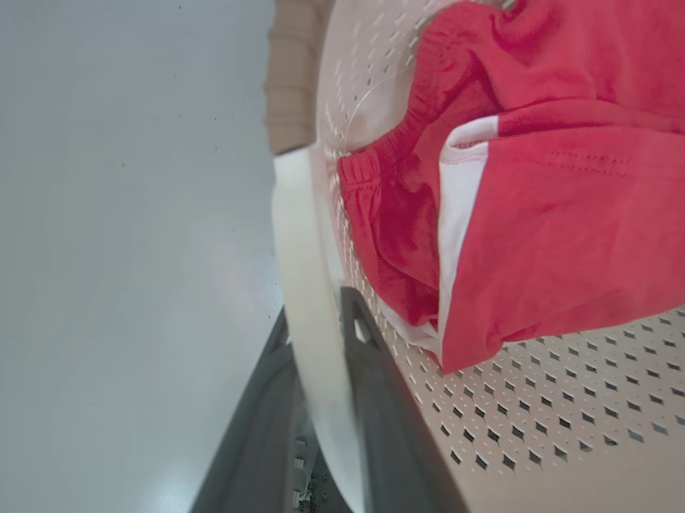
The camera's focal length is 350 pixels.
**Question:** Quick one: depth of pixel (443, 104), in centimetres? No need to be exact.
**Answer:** Approximately 14 centimetres.

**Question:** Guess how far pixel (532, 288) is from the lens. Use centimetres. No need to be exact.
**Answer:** Approximately 15 centimetres.

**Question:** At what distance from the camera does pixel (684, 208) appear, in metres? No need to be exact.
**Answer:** Approximately 0.13 metres.

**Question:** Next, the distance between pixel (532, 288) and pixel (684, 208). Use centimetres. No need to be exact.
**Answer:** Approximately 6 centimetres.

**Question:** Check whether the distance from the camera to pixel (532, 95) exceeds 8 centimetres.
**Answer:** Yes.

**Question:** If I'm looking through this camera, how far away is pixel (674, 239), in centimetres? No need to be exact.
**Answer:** Approximately 14 centimetres.

